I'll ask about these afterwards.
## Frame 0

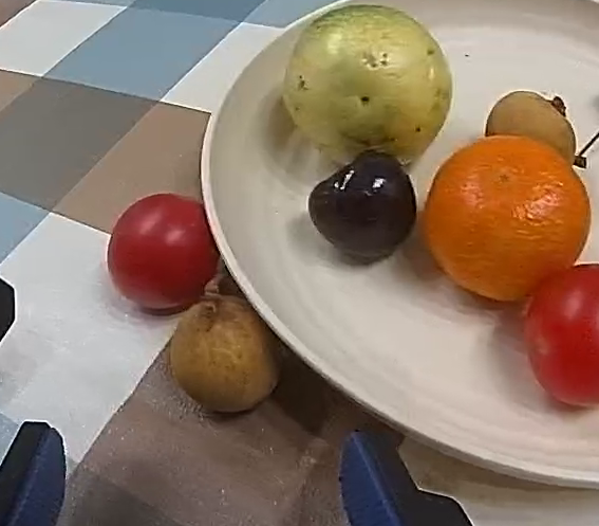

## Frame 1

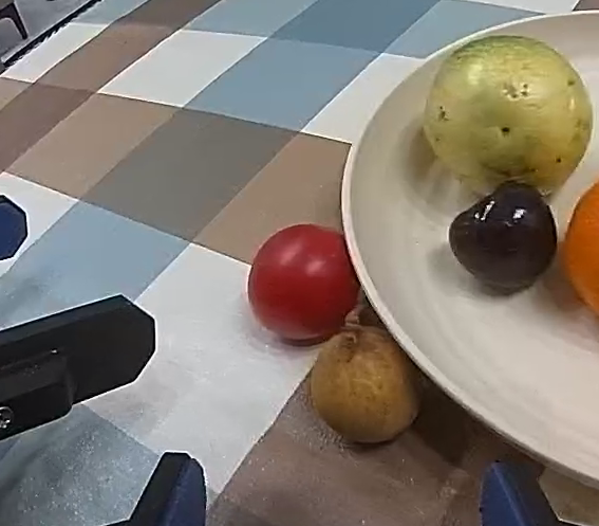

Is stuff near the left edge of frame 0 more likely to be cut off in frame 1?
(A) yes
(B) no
(B) no
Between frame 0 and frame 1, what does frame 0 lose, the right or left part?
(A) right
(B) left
(B) left
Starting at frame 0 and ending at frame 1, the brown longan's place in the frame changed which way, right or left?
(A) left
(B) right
(B) right
